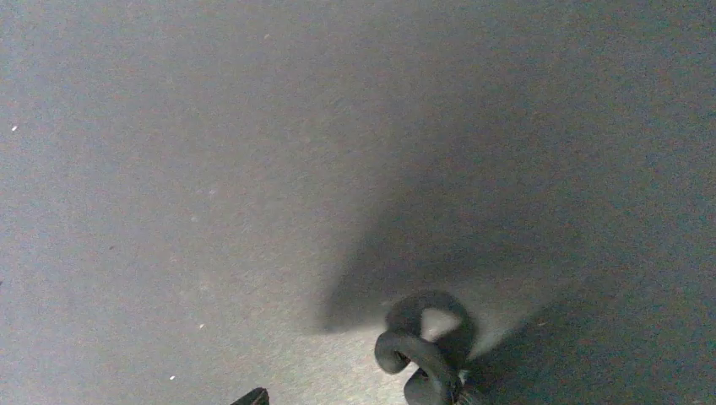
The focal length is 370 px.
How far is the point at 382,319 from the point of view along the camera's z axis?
0.385 feet

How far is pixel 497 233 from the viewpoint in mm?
101

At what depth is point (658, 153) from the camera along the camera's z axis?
0.085 m

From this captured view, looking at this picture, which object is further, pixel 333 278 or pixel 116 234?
pixel 116 234

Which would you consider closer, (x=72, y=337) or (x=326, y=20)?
(x=326, y=20)

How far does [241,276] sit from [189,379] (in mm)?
59

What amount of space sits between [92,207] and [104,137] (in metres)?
0.036

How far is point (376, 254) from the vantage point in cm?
11.6

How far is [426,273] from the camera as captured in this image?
110 mm

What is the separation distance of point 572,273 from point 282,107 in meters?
0.102

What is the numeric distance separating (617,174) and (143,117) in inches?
6.79

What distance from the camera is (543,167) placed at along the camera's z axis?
0.312 ft

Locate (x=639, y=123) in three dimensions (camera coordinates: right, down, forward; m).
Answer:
(0.068, -0.019, 0.086)

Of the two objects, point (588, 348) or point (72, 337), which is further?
point (72, 337)

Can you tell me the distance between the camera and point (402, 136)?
11.0cm

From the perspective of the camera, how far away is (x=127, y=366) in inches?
6.92

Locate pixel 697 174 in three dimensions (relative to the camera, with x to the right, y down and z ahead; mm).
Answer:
(78, -7, 82)
